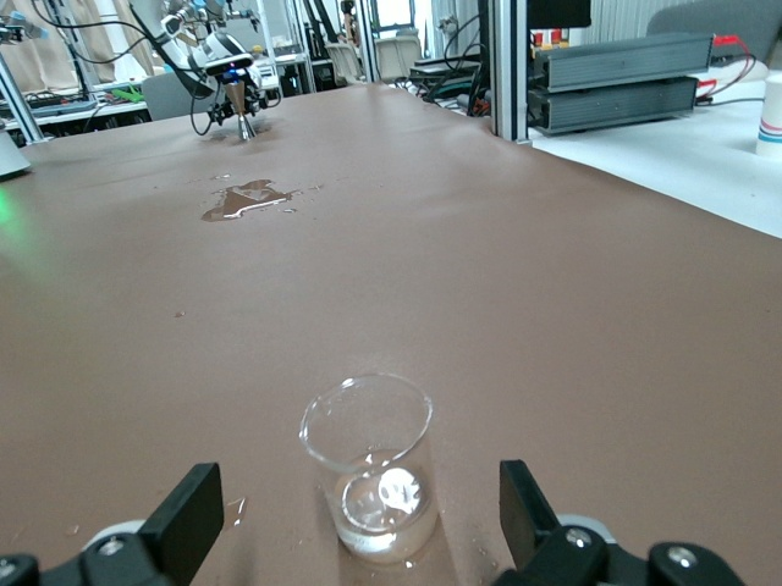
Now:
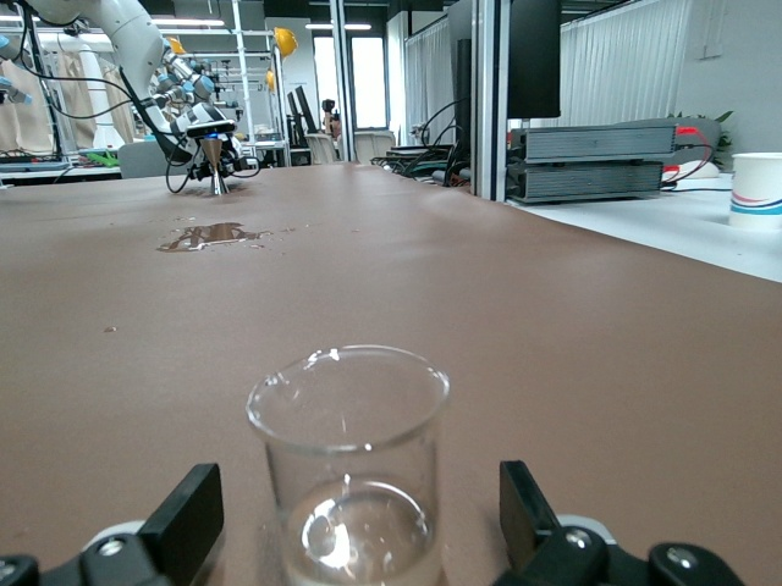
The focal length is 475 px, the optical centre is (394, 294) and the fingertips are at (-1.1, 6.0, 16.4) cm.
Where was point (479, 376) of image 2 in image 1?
[490, 357]
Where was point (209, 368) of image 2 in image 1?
[262, 351]
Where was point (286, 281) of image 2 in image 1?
[319, 253]
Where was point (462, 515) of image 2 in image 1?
[465, 494]
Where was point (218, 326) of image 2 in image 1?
[265, 307]
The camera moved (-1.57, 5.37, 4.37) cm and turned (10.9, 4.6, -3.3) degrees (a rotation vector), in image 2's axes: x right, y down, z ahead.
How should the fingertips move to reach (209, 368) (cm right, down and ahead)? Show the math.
Match in image 1: (262, 351)
Lens distortion: small
With the camera's turn undone = (262, 351) rotated by (-10.9, -4.6, 3.3) degrees = (207, 439)
Shift in y = 439 - 368 = 71 px
Pixels from centre = 439 - 294 = 145 px
Depth = (focal length * move down - pixels from centre * move ahead) / shift = (475 * 5.37 - 145 * 4.37) / 71 = (2550.75 - 633.65) / 71 = 1917.1 / 71 = 27.0 cm
Right of the camera = (x - centre x) * depth / focal length = (209 - 394) * 27.0 / 475 = -10.5 cm
Down from the camera = (y - centre y) * depth / focal length = (368 - 294) * 27.0 / 475 = 4.2 cm
Offset = (right, down, depth) - fingertips = (-10.5, 4.2, 27.0) - (-1.1, 6.0, 16.4) = (-9.4, -1.8, 10.6) cm
Would the fingertips close on that exact spot? no
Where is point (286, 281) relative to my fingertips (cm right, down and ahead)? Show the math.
Match in image 1: (319, 253)
Lens distortion: small
With the camera's turn undone = (319, 253) rotated by (-10.9, -4.6, 3.3) degrees = (279, 338)
Shift in y = 338 - 281 = 57 px
Pixels from centre = 338 - 294 = 44 px
Depth = (focal length * move down - pixels from centre * move ahead) / shift = (475 * 5.37 - 44 * 4.37) / 57 = (2550.75 - 192.28) / 57 = 2358.47 / 57 = 41.4 cm
Right of the camera = (x - centre x) * depth / focal length = (286 - 394) * 41.4 / 475 = -9.4 cm
Down from the camera = (y - centre y) * depth / focal length = (281 - 294) * 41.4 / 475 = -1.1 cm
Offset = (right, down, depth) - fingertips = (-9.4, -1.1, 41.4) - (-1.1, 6.0, 16.4) = (-8.3, -7.1, 25.0) cm
Would the fingertips close on that exact spot? no
